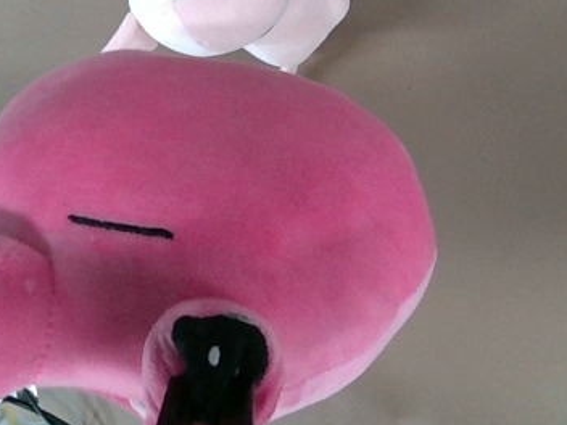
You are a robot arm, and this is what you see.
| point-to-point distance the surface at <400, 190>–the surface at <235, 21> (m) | 0.215 |
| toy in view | YES. |
